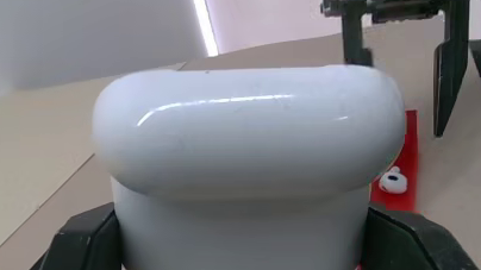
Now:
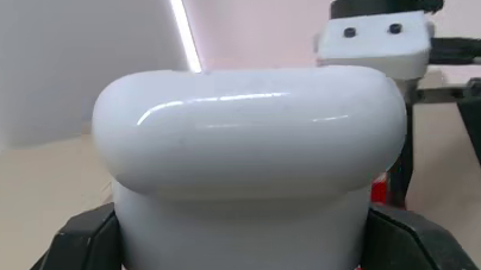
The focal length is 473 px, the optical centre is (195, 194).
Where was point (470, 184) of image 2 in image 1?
[477, 129]
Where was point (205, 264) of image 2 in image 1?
moved
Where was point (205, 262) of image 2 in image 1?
moved
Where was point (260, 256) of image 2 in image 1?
moved
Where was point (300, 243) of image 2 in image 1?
moved
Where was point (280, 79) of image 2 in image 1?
on the gripper
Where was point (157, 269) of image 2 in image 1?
on the gripper
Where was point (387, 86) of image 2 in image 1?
on the gripper
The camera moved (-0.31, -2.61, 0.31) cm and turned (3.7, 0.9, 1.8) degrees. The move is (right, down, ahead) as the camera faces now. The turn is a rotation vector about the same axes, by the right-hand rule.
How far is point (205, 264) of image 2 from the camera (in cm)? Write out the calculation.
Match in image 1: it moved, so can't triangulate
Depth: about 9.1 cm
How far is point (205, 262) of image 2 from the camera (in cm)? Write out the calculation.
Match in image 1: it moved, so can't triangulate
Depth: about 9.1 cm
